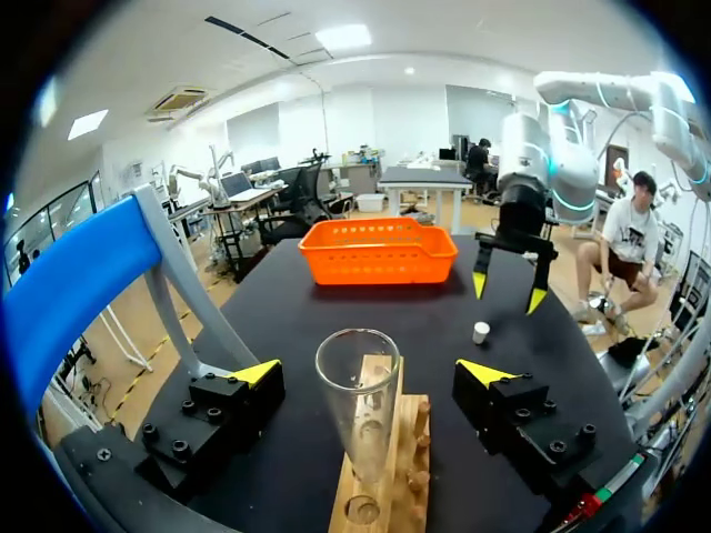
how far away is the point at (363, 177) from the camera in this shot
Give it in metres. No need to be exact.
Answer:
3.53m
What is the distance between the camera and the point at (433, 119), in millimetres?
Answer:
4012mm
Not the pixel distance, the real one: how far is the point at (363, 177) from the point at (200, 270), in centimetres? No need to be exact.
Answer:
276cm
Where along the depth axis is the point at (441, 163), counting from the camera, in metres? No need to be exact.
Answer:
3.94m
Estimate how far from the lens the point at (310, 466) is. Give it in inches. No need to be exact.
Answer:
7in
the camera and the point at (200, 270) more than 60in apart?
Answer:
Yes
